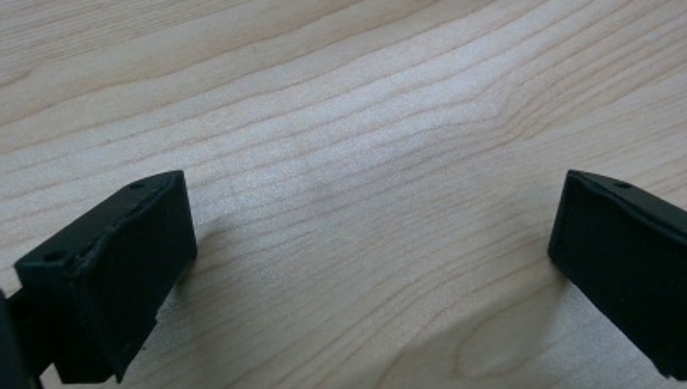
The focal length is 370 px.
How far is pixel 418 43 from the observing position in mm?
129

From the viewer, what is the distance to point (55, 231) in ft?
0.33

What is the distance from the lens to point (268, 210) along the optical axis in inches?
4.15

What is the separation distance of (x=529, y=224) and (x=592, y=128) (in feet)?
0.14

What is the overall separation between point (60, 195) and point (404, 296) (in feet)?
0.33

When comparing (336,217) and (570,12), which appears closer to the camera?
(336,217)

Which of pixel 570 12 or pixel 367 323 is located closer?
pixel 367 323

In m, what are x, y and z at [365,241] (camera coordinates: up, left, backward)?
(-0.013, -0.006, -0.103)

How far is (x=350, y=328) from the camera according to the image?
0.309 ft

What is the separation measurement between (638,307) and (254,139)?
101mm

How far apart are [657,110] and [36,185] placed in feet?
0.64

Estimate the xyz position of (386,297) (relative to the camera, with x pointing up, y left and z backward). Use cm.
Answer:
(-2.7, -1.1, -9.7)

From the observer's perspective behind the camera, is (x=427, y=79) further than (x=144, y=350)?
Yes

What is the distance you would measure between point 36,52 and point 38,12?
19 mm

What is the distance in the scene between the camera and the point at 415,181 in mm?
109

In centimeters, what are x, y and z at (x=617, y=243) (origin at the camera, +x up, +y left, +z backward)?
(-0.9, -5.2, -7.0)

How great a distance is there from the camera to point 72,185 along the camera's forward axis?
107 millimetres

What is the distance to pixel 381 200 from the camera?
0.11 metres

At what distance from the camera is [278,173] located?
110mm

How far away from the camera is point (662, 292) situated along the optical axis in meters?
0.06
